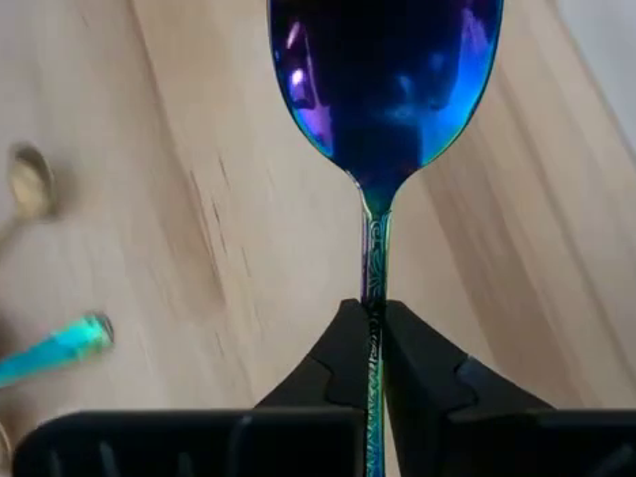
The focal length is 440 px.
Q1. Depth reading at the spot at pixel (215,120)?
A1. 0.231 m

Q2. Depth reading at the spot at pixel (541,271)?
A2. 0.188 m

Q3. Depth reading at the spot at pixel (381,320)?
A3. 0.098 m

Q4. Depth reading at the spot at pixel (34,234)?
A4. 0.247 m

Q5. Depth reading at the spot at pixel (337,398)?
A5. 0.060 m

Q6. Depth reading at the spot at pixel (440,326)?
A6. 0.195 m

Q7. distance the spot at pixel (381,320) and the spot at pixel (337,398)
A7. 0.039 m

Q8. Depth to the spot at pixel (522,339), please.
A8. 0.187 m

